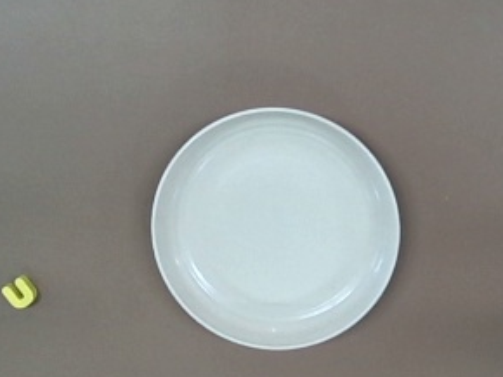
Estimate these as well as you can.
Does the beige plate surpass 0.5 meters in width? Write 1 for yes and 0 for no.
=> 0
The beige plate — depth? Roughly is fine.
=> Its depth is about 0.56 meters.
